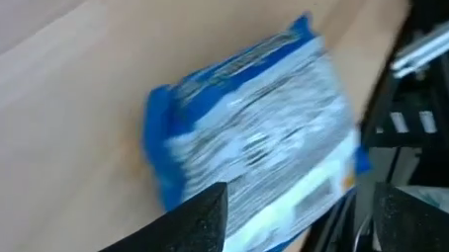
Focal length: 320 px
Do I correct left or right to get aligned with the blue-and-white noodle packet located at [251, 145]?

Left

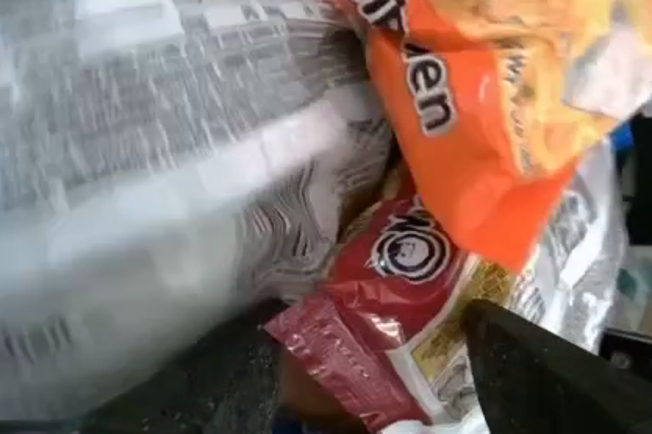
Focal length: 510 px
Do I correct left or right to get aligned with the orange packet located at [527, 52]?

Right

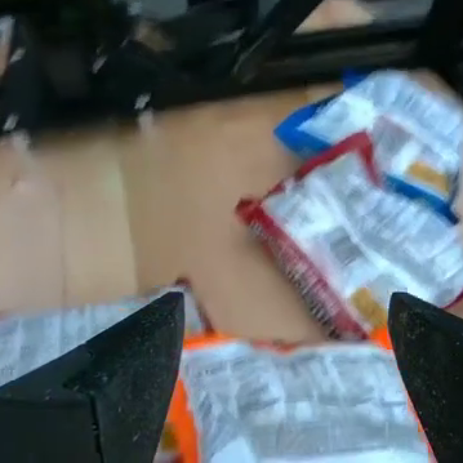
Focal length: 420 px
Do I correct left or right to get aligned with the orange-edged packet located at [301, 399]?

Right

